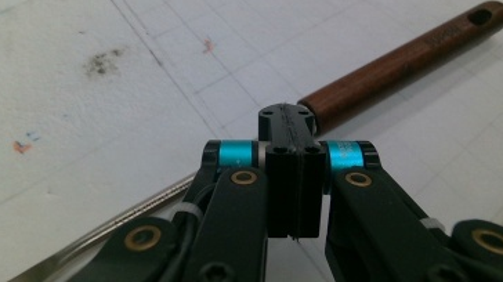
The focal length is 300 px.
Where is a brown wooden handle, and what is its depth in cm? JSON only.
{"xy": [353, 93], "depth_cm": 13.3}
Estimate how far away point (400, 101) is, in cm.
14.3
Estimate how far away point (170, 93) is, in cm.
14.7
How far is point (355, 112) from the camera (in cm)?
13.6
